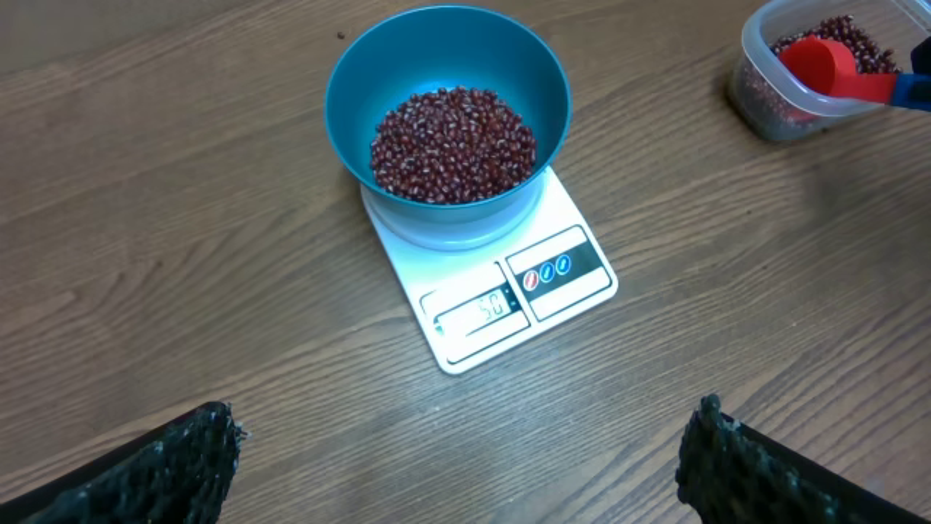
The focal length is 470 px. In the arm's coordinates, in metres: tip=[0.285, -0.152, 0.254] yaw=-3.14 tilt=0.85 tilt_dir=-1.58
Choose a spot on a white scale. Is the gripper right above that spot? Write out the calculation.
White scale: at (505, 274)
Spot straight below the gripper: (458, 451)
Error right in the image ≈ 0.033 m
Error up in the image ≈ 0.127 m
Image right, in the arm's axes = (cos(yaw), sin(yaw)) = (cos(-3.14), sin(-3.14)) = (-1.000, -0.002)
Image up, in the arm's axes = (-sin(yaw), cos(yaw)) = (0.002, -1.000)
Move = error right × image right + error up × image up = 0.033 × (-1.000, -0.002) + 0.127 × (0.002, -1.000) = (-0.033, -0.127) m
New position = tip + move = (0.285, -0.152) + (-0.033, -0.127) = (0.252, -0.279) m
Distance to move = √((-0.033)² + (-0.127)²) = 0.131 m
Lined up (within 0.02 m)? 0.131 ≥ 0.02, so no
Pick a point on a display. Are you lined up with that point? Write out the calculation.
Display: at (486, 307)
Spot straight below the gripper: (458, 451)
Error right in the image ≈ 0.018 m
Error up in the image ≈ 0.101 m
Image right, in the arm's axes = (cos(yaw), sin(yaw)) = (cos(-3.14), sin(-3.14)) = (-1.000, -0.002)
Image up, in the arm's axes = (-sin(yaw), cos(yaw)) = (0.002, -1.000)
Move = error right × image right + error up × image up = 0.018 × (-1.000, -0.002) + 0.101 × (0.002, -1.000) = (-0.018, -0.101) m
New position = tip + move = (0.285, -0.152) + (-0.018, -0.101) = (0.267, -0.253) m
Distance to move = √((-0.018)² + (-0.101)²) = 0.103 m
Lined up (within 0.02 m)? 0.103 ≥ 0.02, so no
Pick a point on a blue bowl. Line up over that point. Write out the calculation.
Blue bowl: at (444, 45)
Spot straight below the gripper: (458, 451)
Error right in the image ≈ -0.018 m
Error up in the image ≈ 0.295 m
Image right, in the arm's axes = (cos(yaw), sin(yaw)) = (cos(-3.14), sin(-3.14)) = (-1.000, -0.002)
Image up, in the arm's axes = (-sin(yaw), cos(yaw)) = (0.002, -1.000)
Move = error right × image right + error up × image up = -0.018 × (-1.000, -0.002) + 0.295 × (0.002, -1.000) = (0.019, -0.295) m
New position = tip + move = (0.285, -0.152) + (0.019, -0.295) = (0.304, -0.447) m
Distance to move = √(0.019² + (-0.295)²) = 0.296 m
Lined up before the move (within 0.02 m)? 0.296 ≥ 0.02, so no
